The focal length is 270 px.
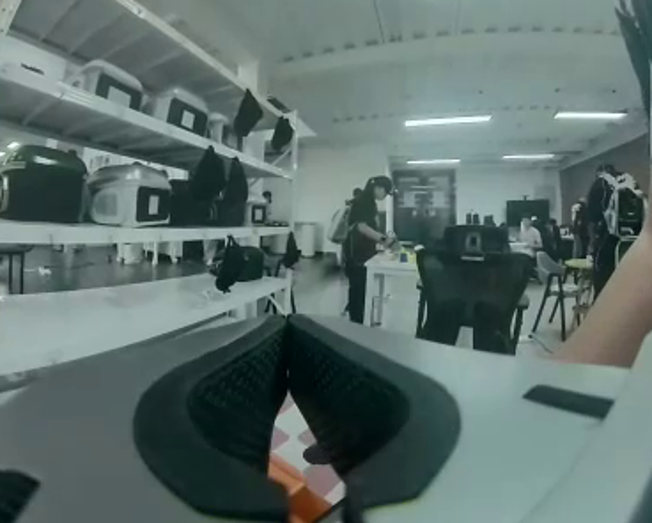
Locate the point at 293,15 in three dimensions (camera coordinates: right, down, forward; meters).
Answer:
(-0.210, -2.080, 1.653)

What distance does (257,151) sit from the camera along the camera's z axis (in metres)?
2.168

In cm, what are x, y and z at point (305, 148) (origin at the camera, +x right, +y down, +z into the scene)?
(-38.5, -234.9, 522.0)

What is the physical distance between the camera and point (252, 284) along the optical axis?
1.876 m

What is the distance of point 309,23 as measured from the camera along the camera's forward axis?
1787 millimetres

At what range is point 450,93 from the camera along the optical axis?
3110 mm

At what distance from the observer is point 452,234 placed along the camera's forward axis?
1233 millimetres

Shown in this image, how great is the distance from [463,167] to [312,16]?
522.0 centimetres

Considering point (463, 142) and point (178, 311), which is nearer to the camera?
point (178, 311)

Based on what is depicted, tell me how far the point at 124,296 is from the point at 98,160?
294.0 cm

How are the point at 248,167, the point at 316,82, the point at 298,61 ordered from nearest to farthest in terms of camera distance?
the point at 248,167 < the point at 298,61 < the point at 316,82

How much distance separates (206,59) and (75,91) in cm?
69.0

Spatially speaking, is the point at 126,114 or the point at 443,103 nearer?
the point at 126,114

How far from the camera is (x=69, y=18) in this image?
450 millimetres

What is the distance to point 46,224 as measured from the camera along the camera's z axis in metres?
0.541

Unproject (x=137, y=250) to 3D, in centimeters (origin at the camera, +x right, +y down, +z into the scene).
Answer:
(-266.7, -2.8, 329.3)

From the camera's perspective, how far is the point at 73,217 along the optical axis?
26.33 inches

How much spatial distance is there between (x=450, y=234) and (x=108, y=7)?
1.720 meters

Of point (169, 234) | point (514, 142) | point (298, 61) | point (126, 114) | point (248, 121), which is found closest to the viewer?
point (126, 114)

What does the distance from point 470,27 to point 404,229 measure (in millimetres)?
4915

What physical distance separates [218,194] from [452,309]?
1234mm

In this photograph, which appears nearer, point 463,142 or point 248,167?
point 248,167

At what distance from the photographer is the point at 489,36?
182.3 centimetres
